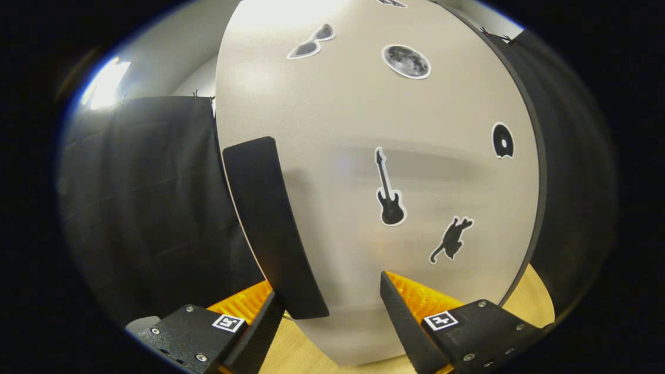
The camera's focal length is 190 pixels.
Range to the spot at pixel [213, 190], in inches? 36.3
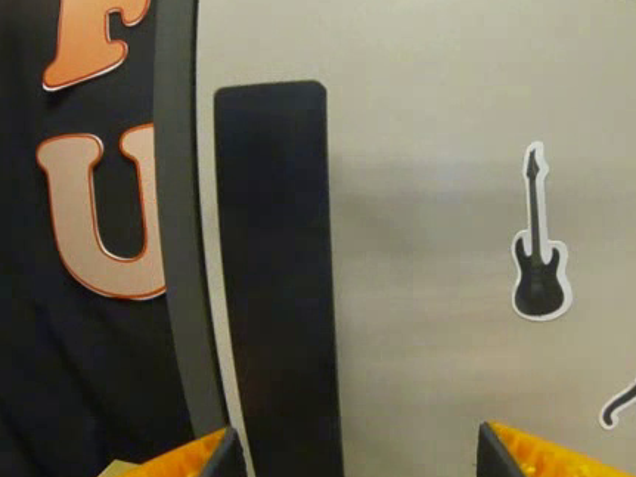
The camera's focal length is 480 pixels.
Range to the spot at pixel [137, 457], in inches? 34.1
